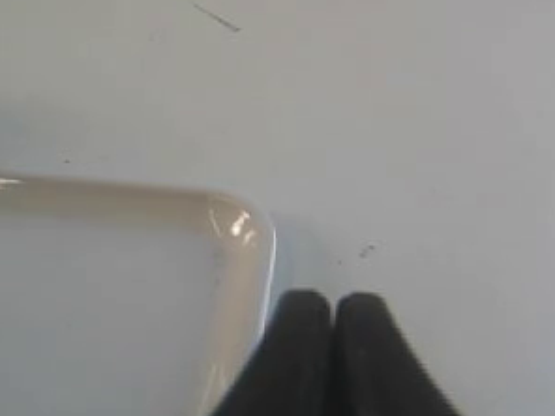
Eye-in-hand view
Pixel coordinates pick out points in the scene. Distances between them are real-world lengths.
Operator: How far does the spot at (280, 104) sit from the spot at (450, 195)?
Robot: 0.095 m.
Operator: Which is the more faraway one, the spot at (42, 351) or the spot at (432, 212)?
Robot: The spot at (432, 212).
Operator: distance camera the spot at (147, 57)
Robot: 0.459 m.
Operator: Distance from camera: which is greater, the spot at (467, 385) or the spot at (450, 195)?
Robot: The spot at (450, 195).
